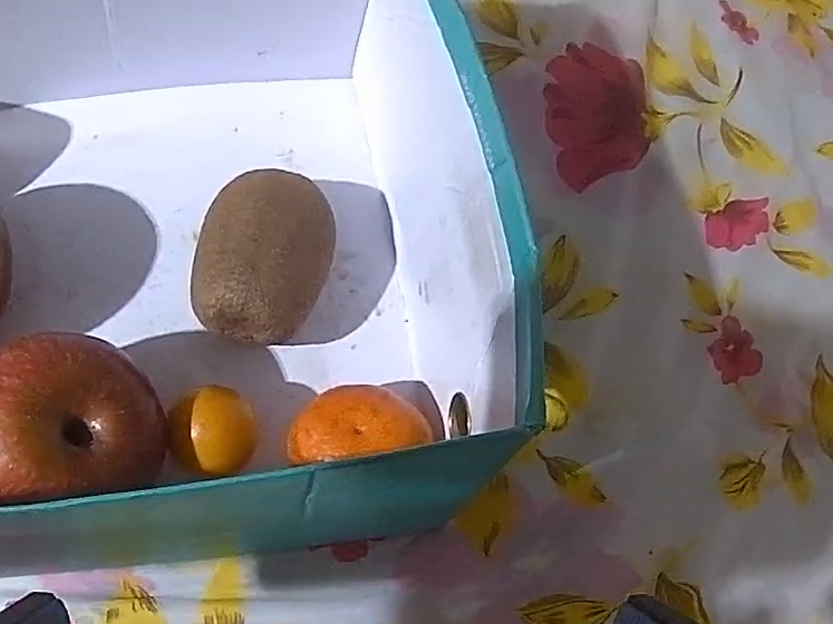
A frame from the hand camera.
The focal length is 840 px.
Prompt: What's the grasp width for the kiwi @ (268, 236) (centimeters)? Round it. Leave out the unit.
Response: 5

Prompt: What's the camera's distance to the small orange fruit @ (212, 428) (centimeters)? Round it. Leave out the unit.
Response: 26

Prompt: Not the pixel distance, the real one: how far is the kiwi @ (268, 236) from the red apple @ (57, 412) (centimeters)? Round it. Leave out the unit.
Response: 9

